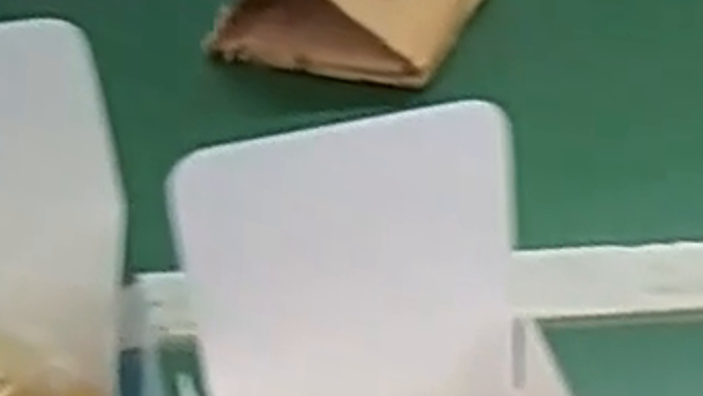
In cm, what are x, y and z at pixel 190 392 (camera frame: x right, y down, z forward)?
(-4.0, 4.9, 35.9)

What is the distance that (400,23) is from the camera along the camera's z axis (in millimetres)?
663

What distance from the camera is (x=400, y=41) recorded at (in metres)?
0.653

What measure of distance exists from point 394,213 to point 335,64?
0.345 m

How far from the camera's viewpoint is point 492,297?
36.4 cm

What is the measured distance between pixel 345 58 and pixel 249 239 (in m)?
0.350

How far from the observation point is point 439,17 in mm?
683

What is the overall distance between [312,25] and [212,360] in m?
0.362

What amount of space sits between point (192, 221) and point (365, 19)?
13.13 inches

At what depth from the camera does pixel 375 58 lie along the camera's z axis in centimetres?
67.5

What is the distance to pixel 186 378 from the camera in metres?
0.358

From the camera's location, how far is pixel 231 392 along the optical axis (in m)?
0.363

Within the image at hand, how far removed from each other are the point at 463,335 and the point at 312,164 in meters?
0.069

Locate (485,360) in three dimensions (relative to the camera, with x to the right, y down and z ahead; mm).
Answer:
(36, 43, 374)

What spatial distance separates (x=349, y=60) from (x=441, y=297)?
33.4cm

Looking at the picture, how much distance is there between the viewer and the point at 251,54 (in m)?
0.693

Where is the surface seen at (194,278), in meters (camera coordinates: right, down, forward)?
(-0.038, 0.019, 0.344)

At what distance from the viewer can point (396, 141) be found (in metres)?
0.334
